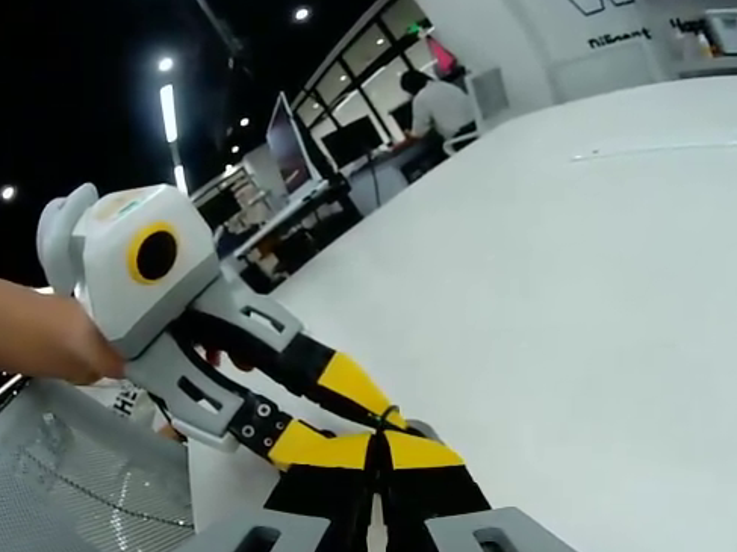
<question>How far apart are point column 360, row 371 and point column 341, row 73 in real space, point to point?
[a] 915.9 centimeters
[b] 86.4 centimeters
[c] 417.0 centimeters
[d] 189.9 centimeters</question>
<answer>c</answer>
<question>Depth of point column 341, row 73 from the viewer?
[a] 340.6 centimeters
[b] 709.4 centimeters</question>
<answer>a</answer>
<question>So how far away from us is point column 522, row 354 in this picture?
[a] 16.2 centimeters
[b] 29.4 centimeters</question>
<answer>a</answer>
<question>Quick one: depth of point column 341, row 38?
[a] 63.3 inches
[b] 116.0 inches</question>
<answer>b</answer>
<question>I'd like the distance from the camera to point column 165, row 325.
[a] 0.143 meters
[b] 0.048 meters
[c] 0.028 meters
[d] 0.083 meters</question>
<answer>a</answer>
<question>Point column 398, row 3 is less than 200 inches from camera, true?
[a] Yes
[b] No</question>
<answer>a</answer>
